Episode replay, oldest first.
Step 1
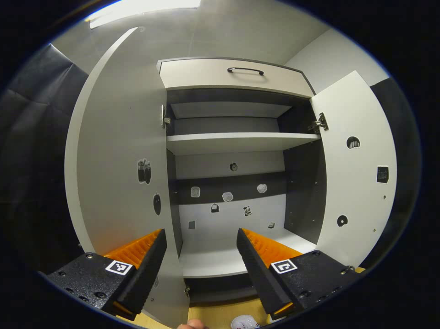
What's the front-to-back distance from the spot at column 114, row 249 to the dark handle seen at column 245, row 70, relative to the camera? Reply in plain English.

I'd say 0.287 m.

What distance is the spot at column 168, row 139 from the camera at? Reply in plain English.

Its depth is about 0.335 m.

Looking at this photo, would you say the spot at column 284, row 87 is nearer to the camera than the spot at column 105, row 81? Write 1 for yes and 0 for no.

0

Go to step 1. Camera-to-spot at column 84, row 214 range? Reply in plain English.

Depth: 0.059 m.

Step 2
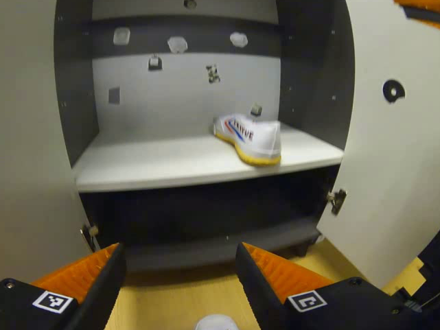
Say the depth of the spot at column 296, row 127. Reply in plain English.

About 0.504 m from the camera.

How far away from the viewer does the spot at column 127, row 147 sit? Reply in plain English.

Around 0.386 m.

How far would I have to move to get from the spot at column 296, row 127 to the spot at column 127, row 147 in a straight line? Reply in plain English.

Approximately 0.386 m.

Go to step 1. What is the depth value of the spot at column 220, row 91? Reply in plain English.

The camera is 0.372 m from the spot at column 220, row 91.

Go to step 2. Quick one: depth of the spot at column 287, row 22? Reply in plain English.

Maybe 0.411 m.

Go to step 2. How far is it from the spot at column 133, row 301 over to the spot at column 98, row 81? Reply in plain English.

The distance is about 0.576 m.

